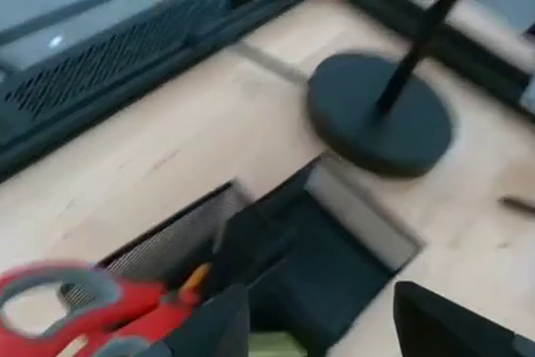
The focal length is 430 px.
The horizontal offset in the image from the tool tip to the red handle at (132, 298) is 7.9 cm left.
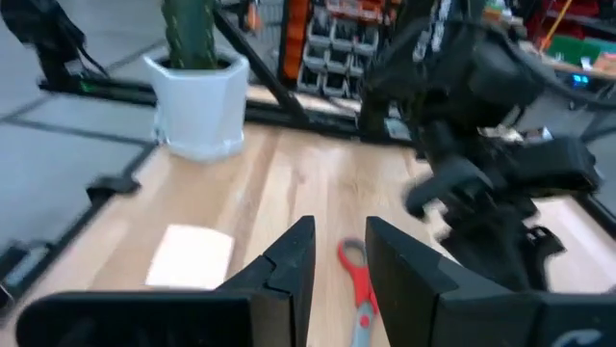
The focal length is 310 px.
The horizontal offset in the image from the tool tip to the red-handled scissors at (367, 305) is 4.8 cm right.
